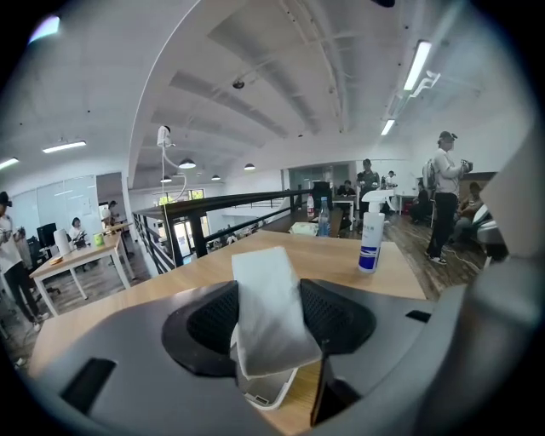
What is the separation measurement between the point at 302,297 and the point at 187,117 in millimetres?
4888

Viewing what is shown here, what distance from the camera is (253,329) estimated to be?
7.6 cm

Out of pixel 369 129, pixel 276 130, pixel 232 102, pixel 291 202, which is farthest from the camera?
pixel 276 130

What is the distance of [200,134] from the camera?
12.578ft

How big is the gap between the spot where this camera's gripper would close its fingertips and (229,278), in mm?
338

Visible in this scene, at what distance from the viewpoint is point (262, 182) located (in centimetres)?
605.6

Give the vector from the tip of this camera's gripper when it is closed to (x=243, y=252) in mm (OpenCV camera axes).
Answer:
(-131, 104, 463)

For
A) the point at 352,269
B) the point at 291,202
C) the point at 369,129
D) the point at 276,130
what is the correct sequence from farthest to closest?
the point at 276,130, the point at 369,129, the point at 291,202, the point at 352,269

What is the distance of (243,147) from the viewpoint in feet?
18.449

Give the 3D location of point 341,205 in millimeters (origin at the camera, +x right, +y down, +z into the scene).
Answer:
(1834, -327, 3058)

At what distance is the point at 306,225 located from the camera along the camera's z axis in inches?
30.14

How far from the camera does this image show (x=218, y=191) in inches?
242.76

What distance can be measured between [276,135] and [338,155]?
9.163 feet

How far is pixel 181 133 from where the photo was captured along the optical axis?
11.115ft

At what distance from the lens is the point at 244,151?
234.63 inches

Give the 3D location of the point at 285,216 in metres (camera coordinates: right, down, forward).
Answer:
(0.163, -0.017, 1.390)

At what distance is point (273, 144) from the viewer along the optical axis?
558.7cm

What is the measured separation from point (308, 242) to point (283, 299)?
56.9cm

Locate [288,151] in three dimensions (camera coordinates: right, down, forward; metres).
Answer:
(0.782, -2.997, 5.313)

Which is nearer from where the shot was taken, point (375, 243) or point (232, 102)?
point (375, 243)

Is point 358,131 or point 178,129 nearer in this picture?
point 178,129

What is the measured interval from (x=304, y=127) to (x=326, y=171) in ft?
6.510

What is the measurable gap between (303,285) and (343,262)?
409 mm

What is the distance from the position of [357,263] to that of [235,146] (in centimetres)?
628.9

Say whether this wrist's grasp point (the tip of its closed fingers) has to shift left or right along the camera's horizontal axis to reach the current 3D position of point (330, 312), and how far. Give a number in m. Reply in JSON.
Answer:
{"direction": "right", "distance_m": 0.025}

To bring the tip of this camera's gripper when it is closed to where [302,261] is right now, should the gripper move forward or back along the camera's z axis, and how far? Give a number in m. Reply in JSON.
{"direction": "forward", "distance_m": 0.344}
